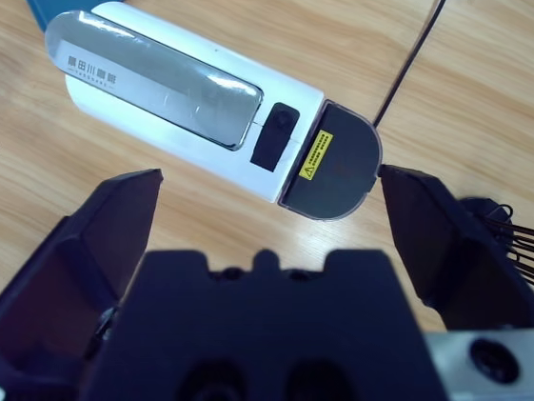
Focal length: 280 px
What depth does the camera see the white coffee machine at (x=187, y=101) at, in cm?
20.5
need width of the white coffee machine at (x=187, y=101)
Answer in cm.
9.3
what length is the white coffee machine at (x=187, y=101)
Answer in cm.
28.9
